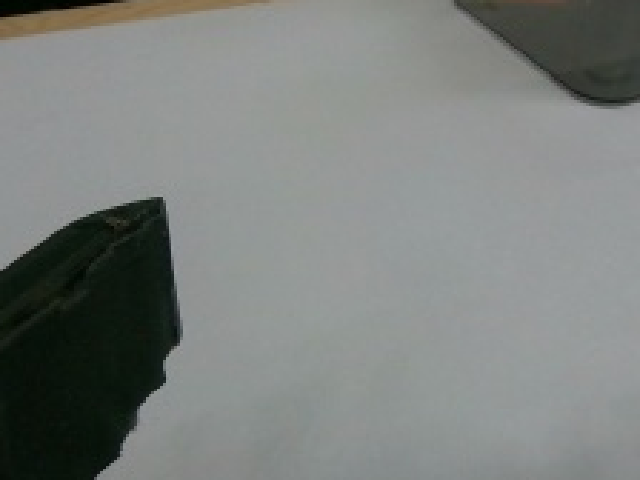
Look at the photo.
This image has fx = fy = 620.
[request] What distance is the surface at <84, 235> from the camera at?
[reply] 80 mm.
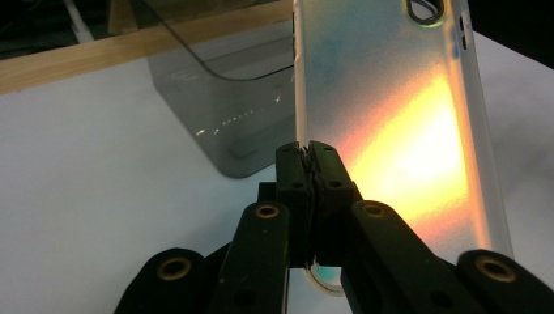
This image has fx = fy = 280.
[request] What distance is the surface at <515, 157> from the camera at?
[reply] 290 mm.
